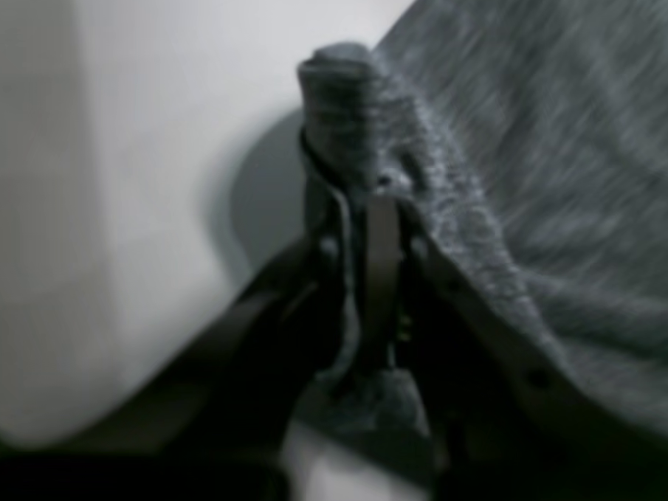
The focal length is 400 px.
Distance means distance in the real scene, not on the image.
* **line length pixel 138,52 to pixel 263,183:** 6.0 centimeters.
* **camera range to pixel 494,286:** 13.6 centimeters.
* **d(pixel 190,7, pixel 40,267):** 10.0 centimeters.
* **pixel 46,94 to pixel 275,185 straight line:** 7.9 centimeters.
* **viewer distance to pixel 40,267:** 13.4 centimeters.
* **viewer distance to pixel 190,7:** 14.1 centimeters.
* **camera-to-pixel 46,94 distance:** 13.6 centimeters.
